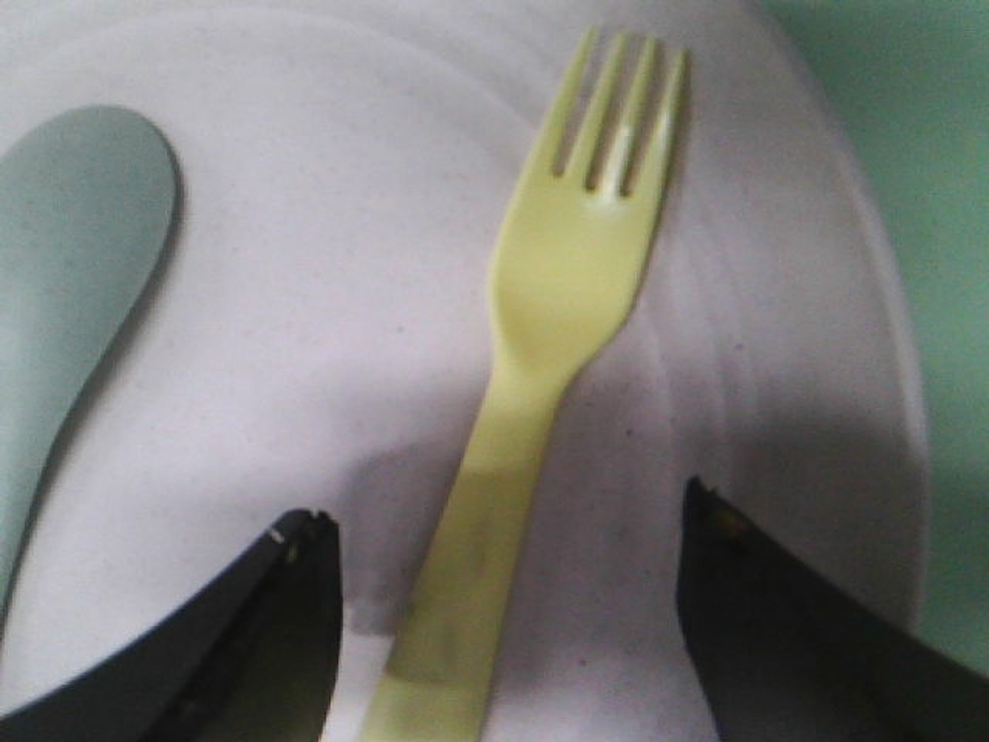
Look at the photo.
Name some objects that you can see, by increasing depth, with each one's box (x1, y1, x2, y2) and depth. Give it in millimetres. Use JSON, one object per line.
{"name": "green spoon", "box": [0, 107, 178, 614], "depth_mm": 132}
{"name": "yellow fork", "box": [362, 29, 688, 742], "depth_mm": 133}
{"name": "white plate", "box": [0, 0, 926, 740], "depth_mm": 141}

